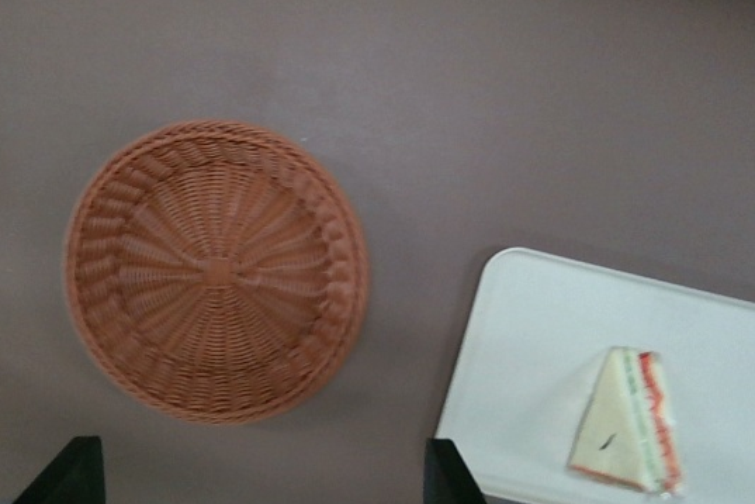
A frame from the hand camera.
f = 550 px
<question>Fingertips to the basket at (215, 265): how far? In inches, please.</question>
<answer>16.1</answer>
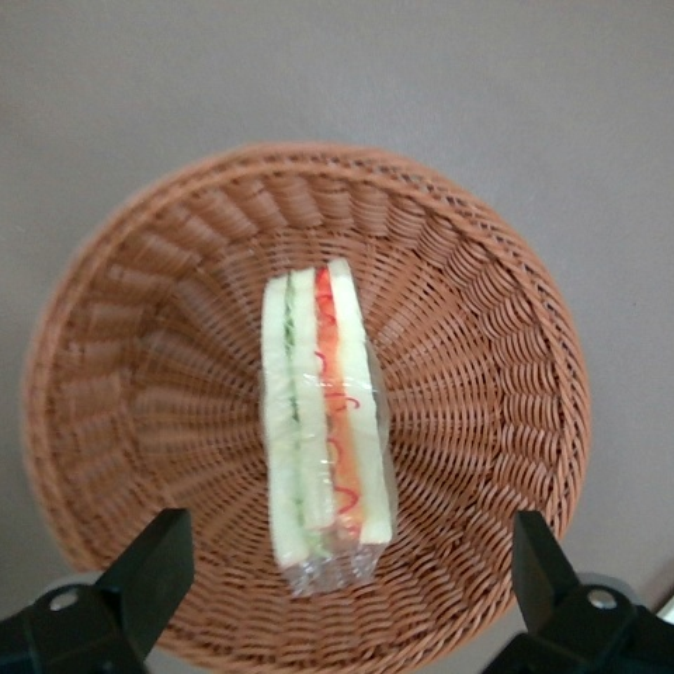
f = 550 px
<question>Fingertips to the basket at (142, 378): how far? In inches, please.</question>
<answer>8.1</answer>
